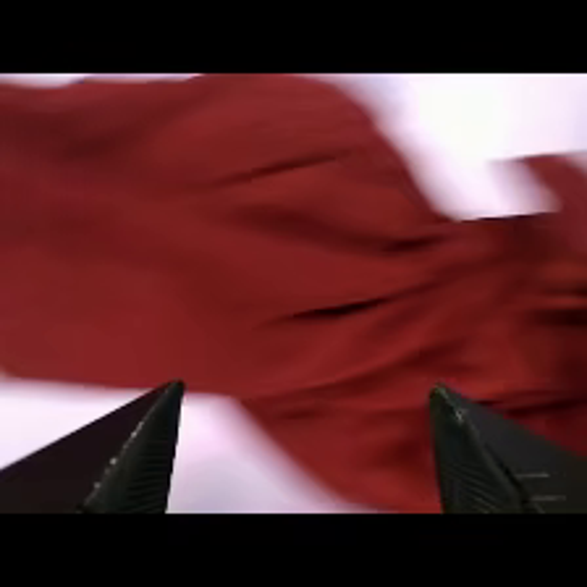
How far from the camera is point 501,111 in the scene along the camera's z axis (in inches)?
14.03

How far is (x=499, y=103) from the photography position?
1.169ft

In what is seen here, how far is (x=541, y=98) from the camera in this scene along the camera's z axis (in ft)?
1.179

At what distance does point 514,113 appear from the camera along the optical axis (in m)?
0.357

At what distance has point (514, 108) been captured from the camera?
0.357 metres
